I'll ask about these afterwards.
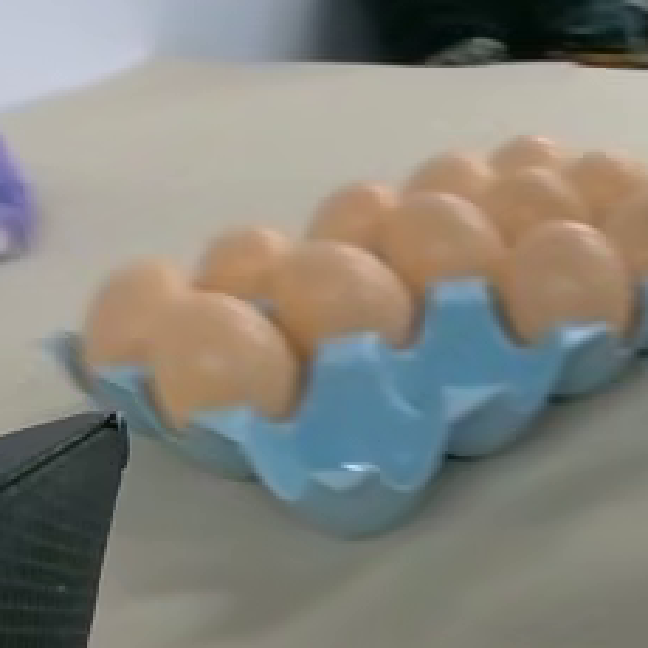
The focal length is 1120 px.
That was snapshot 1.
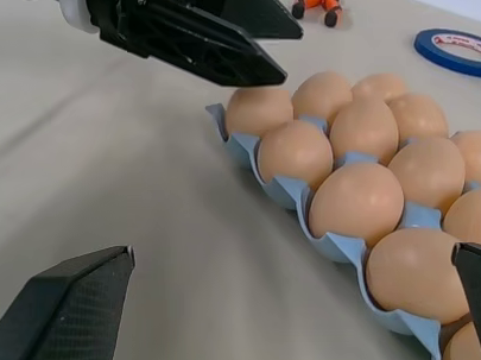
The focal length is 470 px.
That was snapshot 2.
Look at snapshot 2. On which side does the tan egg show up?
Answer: right
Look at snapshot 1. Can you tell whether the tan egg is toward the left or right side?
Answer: left
